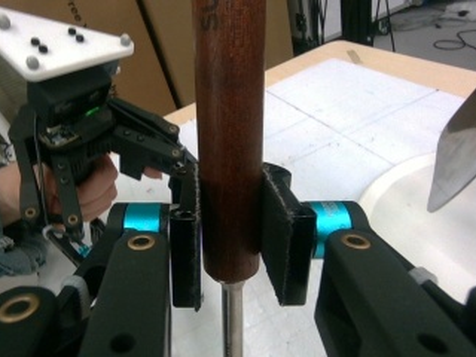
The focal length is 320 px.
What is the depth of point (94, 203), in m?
0.262
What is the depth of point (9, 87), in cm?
244.0
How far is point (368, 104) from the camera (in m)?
0.403
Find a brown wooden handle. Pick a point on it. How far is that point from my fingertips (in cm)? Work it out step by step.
Where the fingertips would meet: at (220, 196), depth ≈ 11.2 cm
Brown wooden handle: at (228, 20), depth ≈ 7.3 cm
Ahead = object depth - fingertip depth = 7.3 - 11.2 = -3.9 cm
Right of the fingertips ≈ -0.1 cm
Down from the fingertips ≈ -4.2 cm
Total distance = sqrt(ahead^2 + right^2 + down^2) = sqrt((-3.9)^2 + (-0.1)^2 + (-4.2)^2) = 5.7 cm
